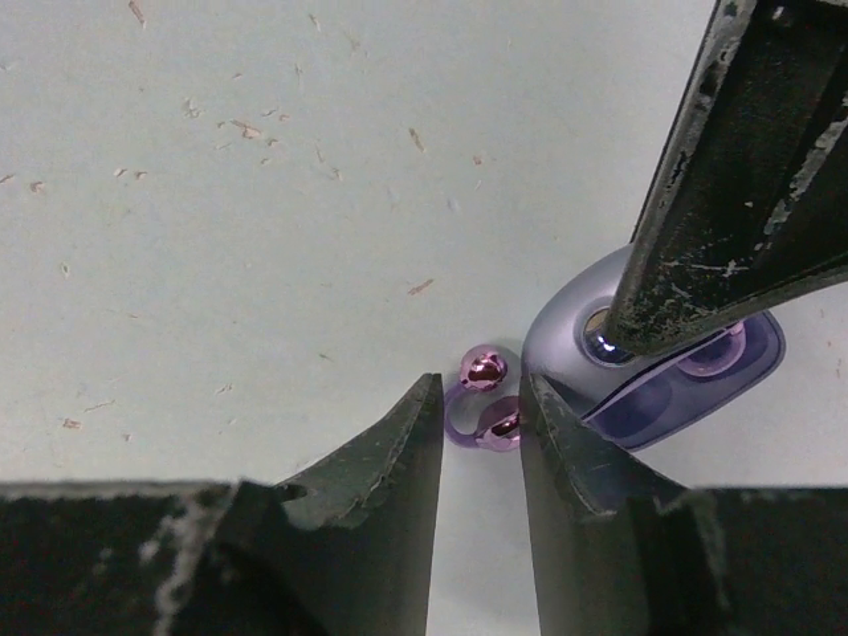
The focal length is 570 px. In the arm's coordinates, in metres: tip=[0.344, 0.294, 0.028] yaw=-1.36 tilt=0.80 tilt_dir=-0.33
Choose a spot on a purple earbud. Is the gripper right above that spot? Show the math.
Purple earbud: at (482, 374)
Where the gripper would land: (463, 375)
Error right in the picture ≈ 0.006 m
Error up in the picture ≈ 0.000 m
Picture right, in the arm's axes = (cos(yaw), sin(yaw)) = (cos(-1.36), sin(-1.36)) = (0.209, -0.978)
Picture up, in the arm's axes = (-sin(yaw), cos(yaw)) = (0.978, 0.209)
Move = error right × picture right + error up × picture up = 0.006 × (0.209, -0.978) + 0.000 × (0.978, 0.209) = (0.001, -0.006) m
New position = tip + move = (0.344, 0.294) + (0.001, -0.006) = (0.345, 0.288) m
Length of the move = √(0.001² + (-0.006)²) = 0.006 m
Lined up (within 0.02 m)? 0.006 < 0.02, so yes
